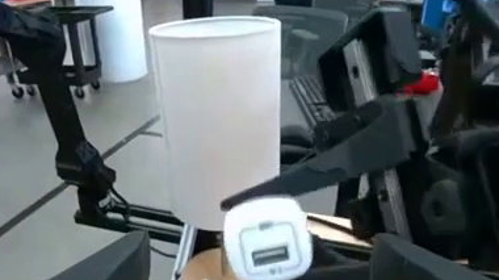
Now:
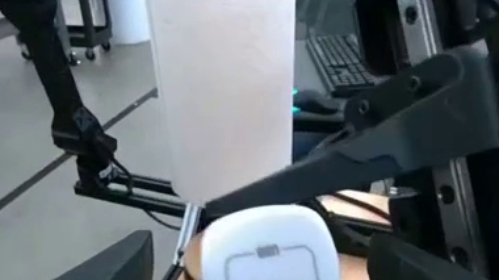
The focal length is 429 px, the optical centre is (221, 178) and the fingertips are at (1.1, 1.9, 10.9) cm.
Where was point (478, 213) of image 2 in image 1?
[405, 207]
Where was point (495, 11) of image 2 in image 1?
[404, 73]
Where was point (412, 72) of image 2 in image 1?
[355, 112]
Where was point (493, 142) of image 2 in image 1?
[405, 157]
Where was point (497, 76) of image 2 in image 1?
[409, 114]
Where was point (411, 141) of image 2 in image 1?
[354, 157]
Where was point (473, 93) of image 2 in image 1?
[392, 125]
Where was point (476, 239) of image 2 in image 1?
[404, 224]
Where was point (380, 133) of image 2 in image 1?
[333, 152]
